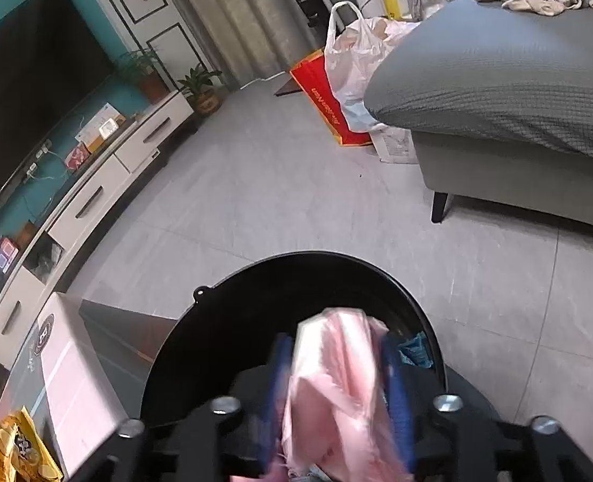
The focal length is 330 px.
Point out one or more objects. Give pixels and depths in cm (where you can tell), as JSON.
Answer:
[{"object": "crumpled pink bag", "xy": [338, 393]}, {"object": "yellow snack bag", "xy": [16, 463]}, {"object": "grey sofa", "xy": [584, 89], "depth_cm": 26.4}, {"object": "bin", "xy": [216, 329], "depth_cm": 26.9}]

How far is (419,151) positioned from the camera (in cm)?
59.4

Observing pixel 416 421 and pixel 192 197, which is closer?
pixel 416 421

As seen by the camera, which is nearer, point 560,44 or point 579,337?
point 560,44

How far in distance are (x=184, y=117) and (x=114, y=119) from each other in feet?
1.612

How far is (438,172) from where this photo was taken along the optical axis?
0.609 meters

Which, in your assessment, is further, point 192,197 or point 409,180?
point 192,197

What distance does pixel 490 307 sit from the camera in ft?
1.782

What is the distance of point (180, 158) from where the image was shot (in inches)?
75.40

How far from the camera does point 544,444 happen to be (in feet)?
0.153

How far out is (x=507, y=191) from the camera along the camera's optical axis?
1.719 feet

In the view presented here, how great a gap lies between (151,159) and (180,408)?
1967 mm

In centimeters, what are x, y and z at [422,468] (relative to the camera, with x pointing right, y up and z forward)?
(2.6, -5.0, 5.6)

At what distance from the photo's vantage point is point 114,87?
5.995ft

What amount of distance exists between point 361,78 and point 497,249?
530 mm

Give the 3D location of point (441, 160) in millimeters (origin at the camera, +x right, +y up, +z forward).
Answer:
(275, 160, 578)

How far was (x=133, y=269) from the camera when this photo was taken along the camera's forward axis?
1306 millimetres

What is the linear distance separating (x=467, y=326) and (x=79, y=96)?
235.6 centimetres
